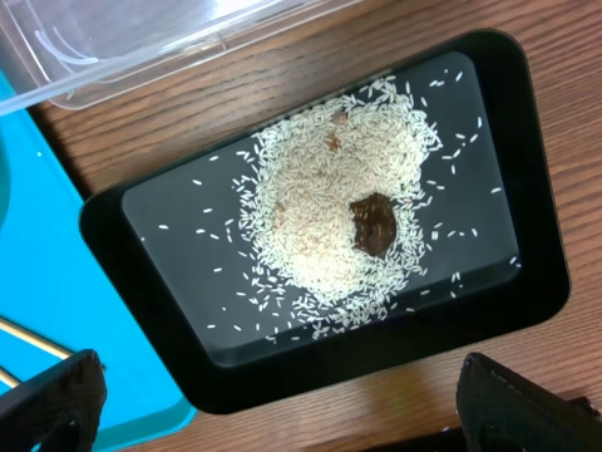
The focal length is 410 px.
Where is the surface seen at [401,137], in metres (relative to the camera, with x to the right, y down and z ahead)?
(0.064, -0.057, 0.264)

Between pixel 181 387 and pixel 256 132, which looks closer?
pixel 256 132

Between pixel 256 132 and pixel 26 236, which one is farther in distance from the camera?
pixel 26 236

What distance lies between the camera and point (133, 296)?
0.275 meters

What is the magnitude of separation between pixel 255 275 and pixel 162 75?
0.151 m

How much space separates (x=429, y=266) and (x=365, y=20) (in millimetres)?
171

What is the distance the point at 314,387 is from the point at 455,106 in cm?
21.4

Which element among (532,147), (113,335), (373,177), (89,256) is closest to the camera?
(532,147)

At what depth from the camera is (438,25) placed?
0.801 ft

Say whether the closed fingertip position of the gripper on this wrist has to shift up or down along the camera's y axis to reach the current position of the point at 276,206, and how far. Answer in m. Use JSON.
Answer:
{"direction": "up", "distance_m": 0.048}

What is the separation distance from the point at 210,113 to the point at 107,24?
0.080 meters

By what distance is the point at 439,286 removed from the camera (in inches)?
12.07

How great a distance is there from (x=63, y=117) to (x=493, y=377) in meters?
0.285

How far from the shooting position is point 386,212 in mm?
270

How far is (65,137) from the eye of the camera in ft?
0.874

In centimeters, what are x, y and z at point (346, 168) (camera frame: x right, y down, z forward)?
(3.0, -3.8, 27.1)

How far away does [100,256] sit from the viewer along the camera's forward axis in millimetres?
256

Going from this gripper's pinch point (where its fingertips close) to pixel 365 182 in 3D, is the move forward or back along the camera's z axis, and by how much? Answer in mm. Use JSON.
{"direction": "forward", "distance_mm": 179}

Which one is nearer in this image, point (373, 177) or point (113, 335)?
point (373, 177)

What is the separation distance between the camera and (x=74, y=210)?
282 mm

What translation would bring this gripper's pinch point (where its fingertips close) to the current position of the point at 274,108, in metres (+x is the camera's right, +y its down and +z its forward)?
(-0.012, -0.110, 0.167)

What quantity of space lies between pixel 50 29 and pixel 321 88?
17.1 cm

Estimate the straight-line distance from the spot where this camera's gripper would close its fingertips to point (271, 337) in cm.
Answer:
23.6

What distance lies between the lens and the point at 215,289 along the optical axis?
0.307 meters

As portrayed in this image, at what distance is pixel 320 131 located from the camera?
263mm

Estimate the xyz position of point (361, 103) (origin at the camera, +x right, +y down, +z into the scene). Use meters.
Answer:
(0.038, -0.077, 0.257)

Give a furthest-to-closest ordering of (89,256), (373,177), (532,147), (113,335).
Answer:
(113,335) > (89,256) > (373,177) > (532,147)
